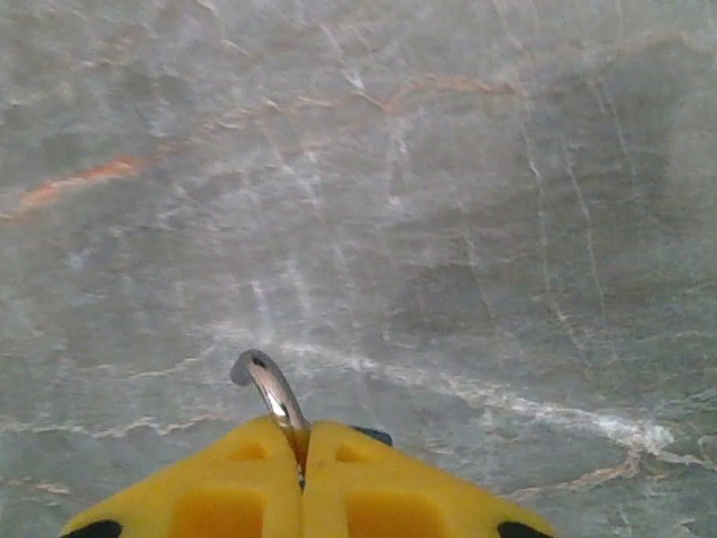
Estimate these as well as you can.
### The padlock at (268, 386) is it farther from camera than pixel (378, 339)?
Nope.

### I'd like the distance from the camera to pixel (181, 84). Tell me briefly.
I'd say 6.6in.

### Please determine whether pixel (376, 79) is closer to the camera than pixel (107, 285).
Yep.

